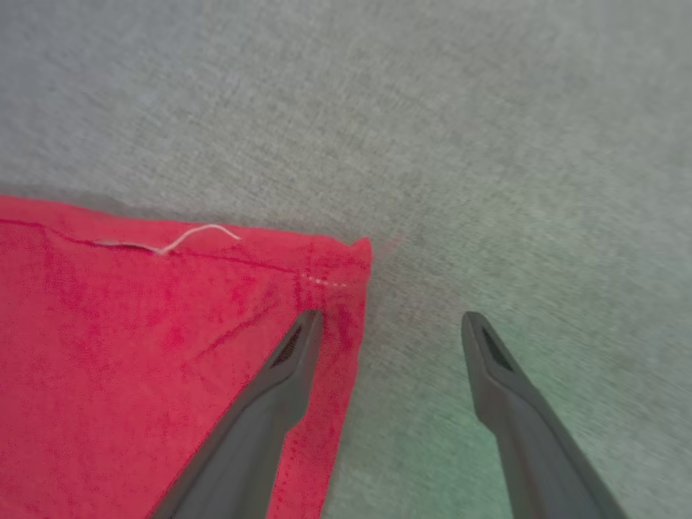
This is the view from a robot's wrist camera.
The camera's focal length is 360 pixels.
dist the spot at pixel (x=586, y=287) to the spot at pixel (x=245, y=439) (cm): 11.9
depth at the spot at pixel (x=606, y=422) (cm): 11.8
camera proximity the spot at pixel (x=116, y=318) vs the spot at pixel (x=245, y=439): spot at pixel (x=245, y=439)
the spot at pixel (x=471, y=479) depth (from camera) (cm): 11.8
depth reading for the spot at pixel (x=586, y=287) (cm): 12.0
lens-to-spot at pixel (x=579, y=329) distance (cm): 11.9
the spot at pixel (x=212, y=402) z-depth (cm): 11.7
